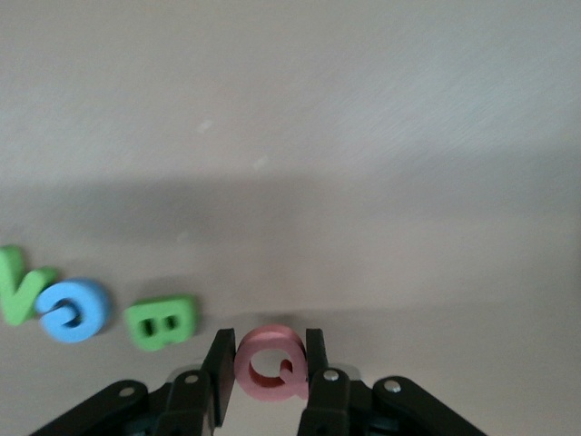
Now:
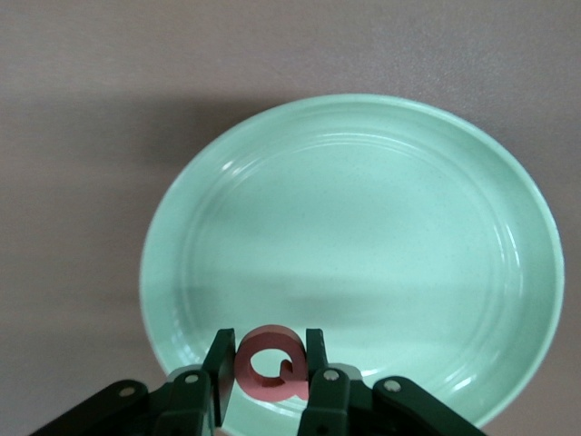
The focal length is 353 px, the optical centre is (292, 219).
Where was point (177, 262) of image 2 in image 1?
out of view
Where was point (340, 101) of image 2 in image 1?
out of view
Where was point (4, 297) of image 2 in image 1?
[417, 275]
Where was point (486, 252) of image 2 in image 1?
out of view
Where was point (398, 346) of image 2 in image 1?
out of view
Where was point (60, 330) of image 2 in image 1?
[475, 310]
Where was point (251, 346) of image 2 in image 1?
moved
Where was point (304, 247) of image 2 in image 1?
out of view
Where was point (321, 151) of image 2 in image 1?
out of view
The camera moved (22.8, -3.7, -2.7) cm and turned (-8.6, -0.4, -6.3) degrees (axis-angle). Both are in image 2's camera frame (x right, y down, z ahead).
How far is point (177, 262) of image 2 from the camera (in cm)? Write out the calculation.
Same point in image 1: out of view, so can't triangulate
Depth by eye ≈ 17.4 cm
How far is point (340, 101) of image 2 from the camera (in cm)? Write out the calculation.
Same point in image 1: out of view, so can't triangulate
Depth by eye ≈ 13.9 cm
